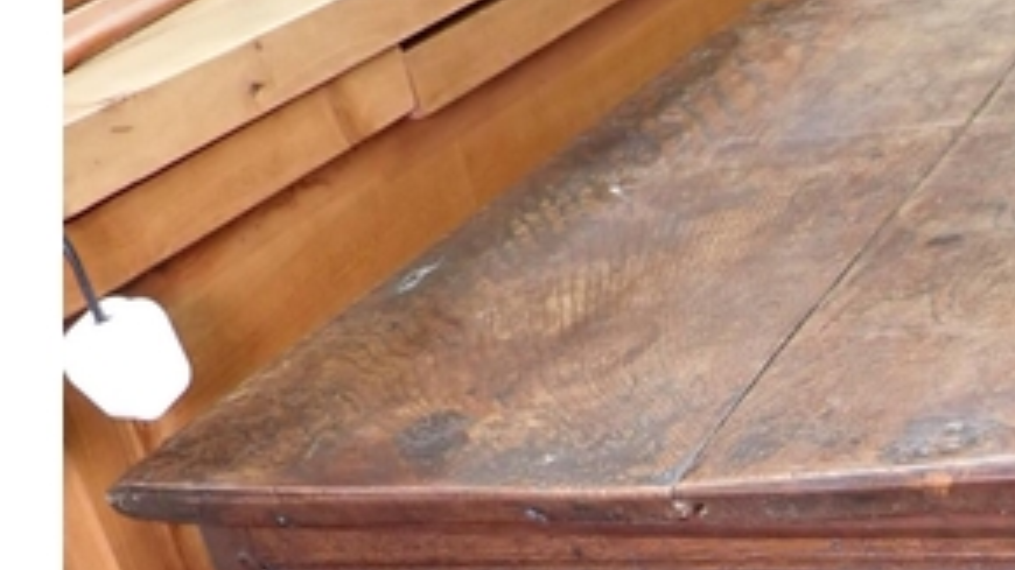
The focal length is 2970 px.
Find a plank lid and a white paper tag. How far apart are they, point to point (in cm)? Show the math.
Plank lid: at (932, 222), depth: about 174.9 cm
White paper tag: at (127, 358), depth: about 159.9 cm
Gap in the image plane: about 44.9 cm
Depth gap = 174.9 - 159.9 = 15.0 cm
Distance = sqrt(gap in the image plane^2 + depth gap^2) = sqrt(44.9^2 + 15.0^2) = 47.3 cm
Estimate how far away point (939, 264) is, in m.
1.687
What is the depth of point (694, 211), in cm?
184.4
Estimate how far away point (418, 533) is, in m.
1.587
